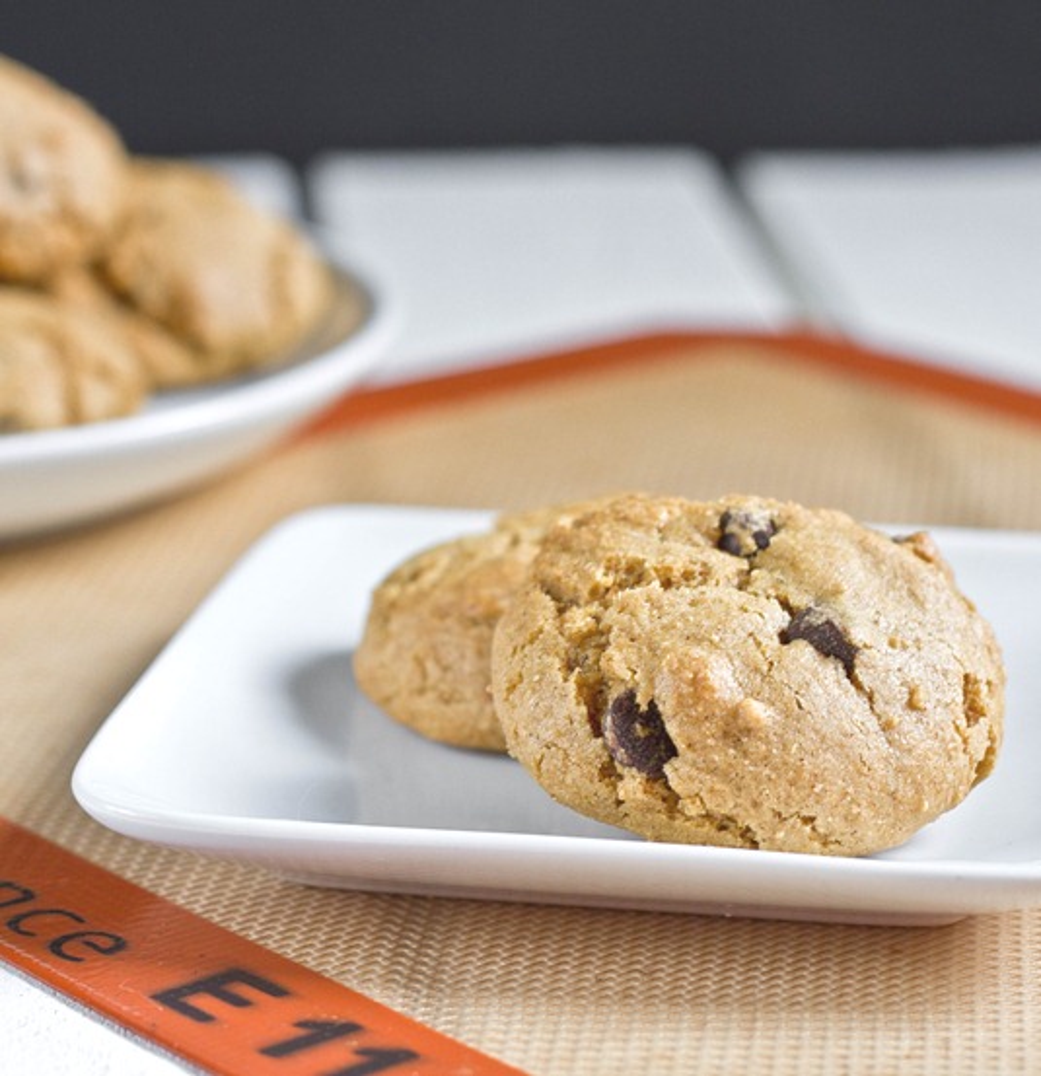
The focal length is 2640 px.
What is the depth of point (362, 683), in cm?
36.8
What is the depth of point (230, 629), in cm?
37.7
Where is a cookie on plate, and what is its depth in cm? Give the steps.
Pixel: (746, 676)
Edge pixels: (497, 645), (999, 707)
Apparent size = sqrt((999 - 497)^2 + (707 - 645)^2) = 506 px
True size ≈ 6.1 cm
Depth = focal length * true size / apparent size = 2640 * 6.1 / 506 = 31.8 cm
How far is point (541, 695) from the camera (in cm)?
32.1
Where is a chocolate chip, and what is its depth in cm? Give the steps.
Pixel: (637, 736)
Edge pixels: (613, 699), (662, 773)
Apparent size = sqrt((662 - 613)^2 + (773 - 699)^2) = 89 px
True size ≈ 1.0 cm
Depth = focal length * true size / apparent size = 2640 * 1.0 / 89 = 29.7 cm
